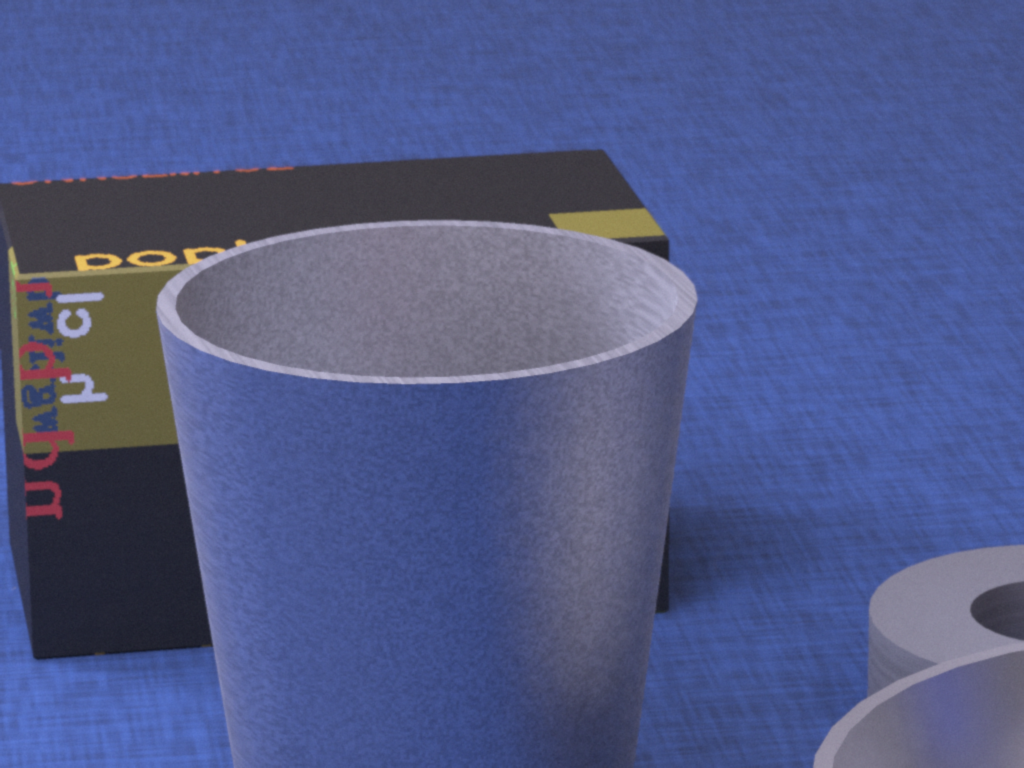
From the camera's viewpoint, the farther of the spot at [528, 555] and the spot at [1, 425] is the spot at [1, 425].
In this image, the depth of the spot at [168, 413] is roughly 33.0 in.
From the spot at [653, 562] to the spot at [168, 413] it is 5.7 in.
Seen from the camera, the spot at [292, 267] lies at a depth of 29.7 in.
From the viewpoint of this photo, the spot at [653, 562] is 28.5 in away.
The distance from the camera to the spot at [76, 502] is 33.1 in.
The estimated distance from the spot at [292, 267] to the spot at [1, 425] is 9.3 in.
